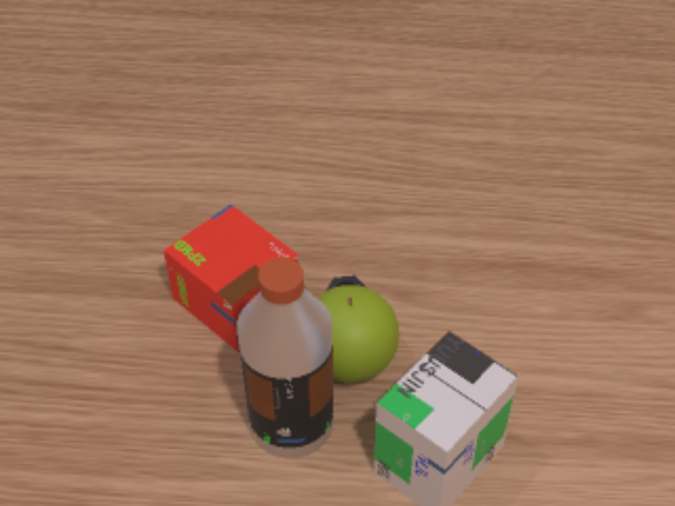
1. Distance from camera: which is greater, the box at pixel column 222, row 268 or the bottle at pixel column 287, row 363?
The box
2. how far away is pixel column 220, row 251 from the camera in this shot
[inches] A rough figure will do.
35 inches
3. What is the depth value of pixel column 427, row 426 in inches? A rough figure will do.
29 inches
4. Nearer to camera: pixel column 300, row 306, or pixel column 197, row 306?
Pixel column 300, row 306
